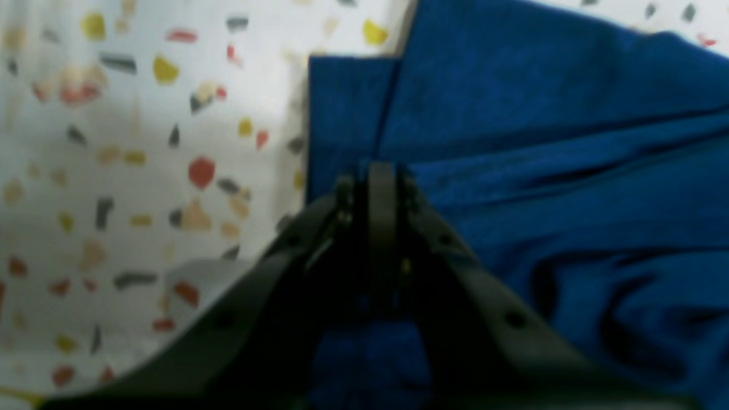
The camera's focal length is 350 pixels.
<question>Does the camera see the point at (140, 383) at a greater distance than the point at (342, 76)? Write 1 for yes and 0 for no.</question>
<answer>0</answer>
<question>How far into the scene is the point at (134, 78), counting from the camera (centimetres)?</question>
<answer>16.4</answer>
<question>distance the point at (13, 84) and the point at (134, 78)
[centimetres]</question>
<answer>5.2</answer>
